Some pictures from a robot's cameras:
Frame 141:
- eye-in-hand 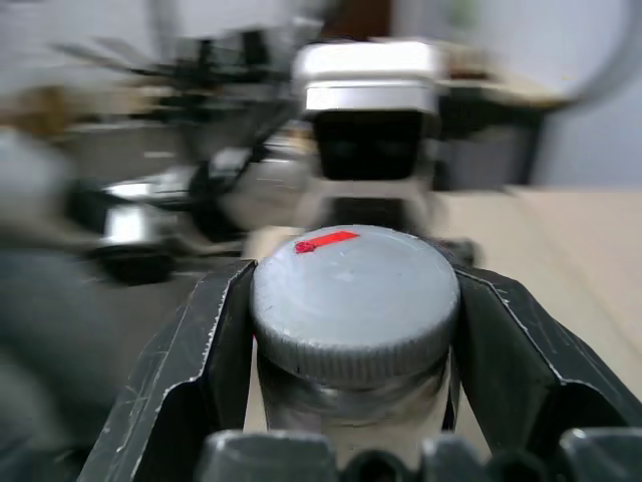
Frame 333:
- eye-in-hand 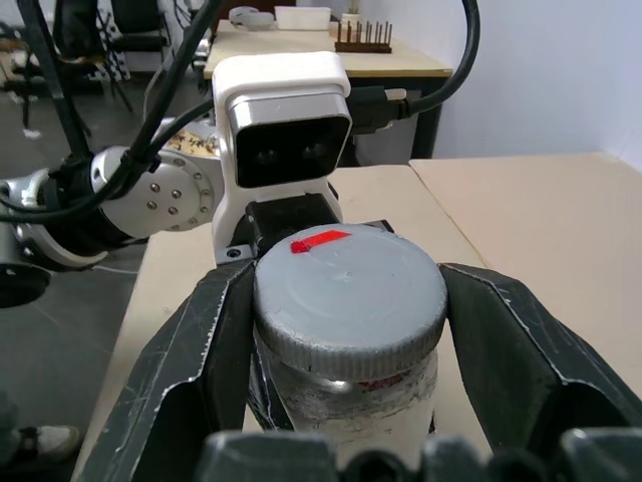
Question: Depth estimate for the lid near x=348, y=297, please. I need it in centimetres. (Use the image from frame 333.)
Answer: 9

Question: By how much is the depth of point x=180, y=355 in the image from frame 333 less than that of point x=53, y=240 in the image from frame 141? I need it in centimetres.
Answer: 21

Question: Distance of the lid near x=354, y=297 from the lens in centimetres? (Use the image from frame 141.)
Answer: 8

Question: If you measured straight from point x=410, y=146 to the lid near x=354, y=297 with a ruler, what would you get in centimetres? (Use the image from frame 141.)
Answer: 7

